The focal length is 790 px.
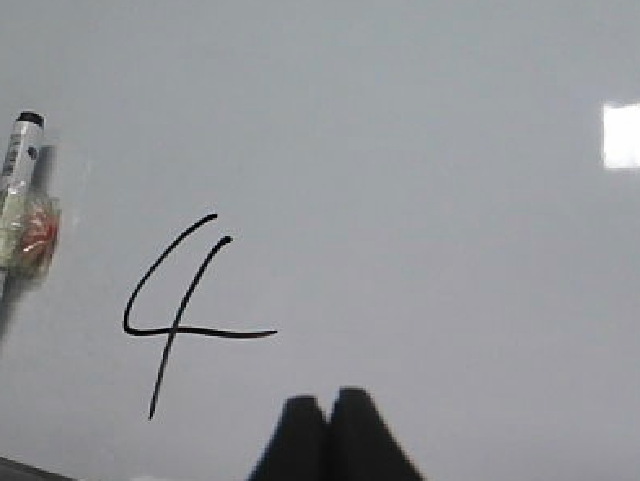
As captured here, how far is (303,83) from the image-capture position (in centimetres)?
40.1

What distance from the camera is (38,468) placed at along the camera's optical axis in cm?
38.5

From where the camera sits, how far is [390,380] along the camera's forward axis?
321mm

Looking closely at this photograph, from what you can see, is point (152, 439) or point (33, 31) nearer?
point (152, 439)

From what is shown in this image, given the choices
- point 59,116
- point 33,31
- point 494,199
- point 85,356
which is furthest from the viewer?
point 33,31

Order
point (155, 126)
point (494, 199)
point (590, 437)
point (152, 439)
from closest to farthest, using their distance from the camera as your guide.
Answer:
point (590, 437)
point (494, 199)
point (152, 439)
point (155, 126)

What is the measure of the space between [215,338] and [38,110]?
220mm

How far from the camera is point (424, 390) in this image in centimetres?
31.3

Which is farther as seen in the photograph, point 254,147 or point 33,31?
point 33,31

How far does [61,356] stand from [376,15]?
233mm

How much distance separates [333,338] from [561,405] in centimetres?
9.8

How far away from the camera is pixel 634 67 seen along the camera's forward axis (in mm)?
324

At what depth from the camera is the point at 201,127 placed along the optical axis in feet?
1.385

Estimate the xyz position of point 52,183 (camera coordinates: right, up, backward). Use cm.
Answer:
(-15.3, 3.3, -46.0)

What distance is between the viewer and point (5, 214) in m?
0.431

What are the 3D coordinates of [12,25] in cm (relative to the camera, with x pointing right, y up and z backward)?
(-20.8, 14.6, -54.6)

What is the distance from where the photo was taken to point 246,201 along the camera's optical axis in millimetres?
389

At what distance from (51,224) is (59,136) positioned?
6.4cm

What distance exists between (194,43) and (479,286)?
9.10 inches

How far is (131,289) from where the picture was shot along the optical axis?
0.402 meters

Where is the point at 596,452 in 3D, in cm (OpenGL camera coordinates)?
(9.6, -7.3, -27.7)

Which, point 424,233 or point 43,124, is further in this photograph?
point 43,124

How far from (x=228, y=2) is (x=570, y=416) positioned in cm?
29.6
